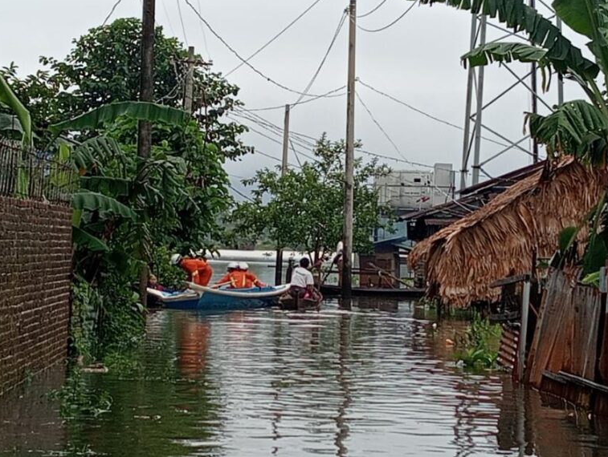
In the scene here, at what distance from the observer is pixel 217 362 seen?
1805cm

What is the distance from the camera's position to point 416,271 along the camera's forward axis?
46.9 meters

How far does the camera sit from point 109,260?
63.3 ft

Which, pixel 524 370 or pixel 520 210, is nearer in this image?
pixel 524 370

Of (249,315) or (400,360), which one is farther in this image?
(249,315)

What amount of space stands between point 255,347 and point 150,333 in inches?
140

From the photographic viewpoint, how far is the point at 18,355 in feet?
45.7

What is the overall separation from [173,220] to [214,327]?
5.47 meters

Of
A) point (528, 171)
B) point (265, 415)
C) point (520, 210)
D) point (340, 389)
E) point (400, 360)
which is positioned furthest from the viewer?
point (528, 171)

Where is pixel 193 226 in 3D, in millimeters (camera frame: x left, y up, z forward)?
(2879, 52, 29907)

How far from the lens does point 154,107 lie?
58.2 ft

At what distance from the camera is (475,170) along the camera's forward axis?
30.7 m

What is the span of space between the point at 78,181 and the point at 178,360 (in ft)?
10.7

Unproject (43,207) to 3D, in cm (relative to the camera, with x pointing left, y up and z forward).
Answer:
(350, 29, 1538)

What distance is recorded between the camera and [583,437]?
38.1 feet

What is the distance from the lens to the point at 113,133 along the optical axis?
92.9ft

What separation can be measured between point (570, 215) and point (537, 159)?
1161 cm

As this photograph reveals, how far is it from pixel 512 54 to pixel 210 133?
78.2ft

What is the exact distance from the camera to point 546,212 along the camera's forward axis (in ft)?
73.4

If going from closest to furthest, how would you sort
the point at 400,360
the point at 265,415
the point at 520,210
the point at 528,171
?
the point at 265,415
the point at 400,360
the point at 520,210
the point at 528,171

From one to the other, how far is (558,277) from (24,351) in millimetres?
6773

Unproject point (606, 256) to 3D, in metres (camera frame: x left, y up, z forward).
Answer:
(-3.98, -0.36, 15.03)

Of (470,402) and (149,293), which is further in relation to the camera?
(149,293)
